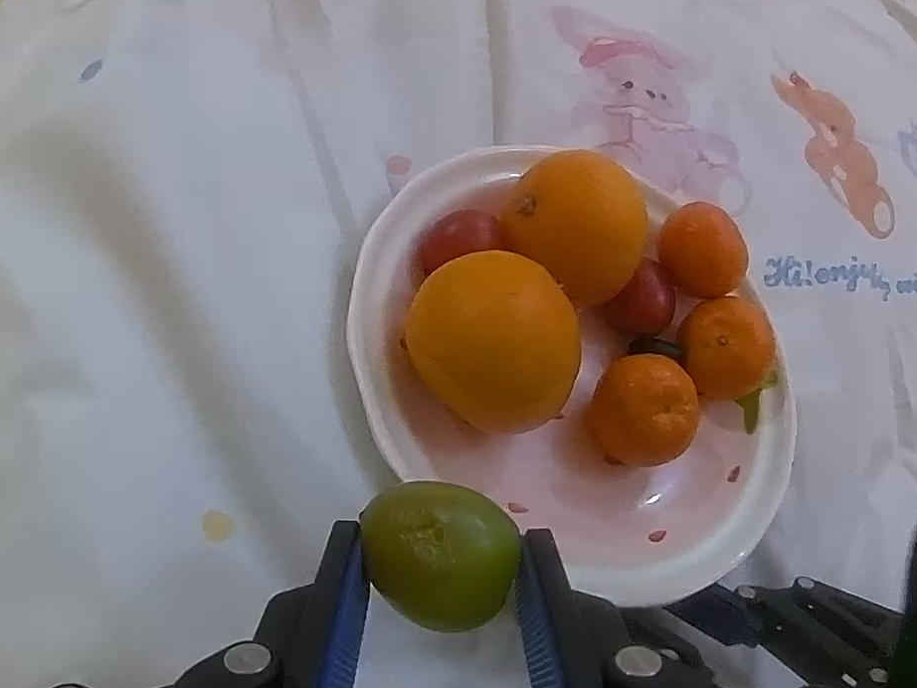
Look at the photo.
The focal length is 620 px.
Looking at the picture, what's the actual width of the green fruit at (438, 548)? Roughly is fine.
1 inch.
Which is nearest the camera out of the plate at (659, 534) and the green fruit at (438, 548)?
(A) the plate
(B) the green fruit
(B) the green fruit
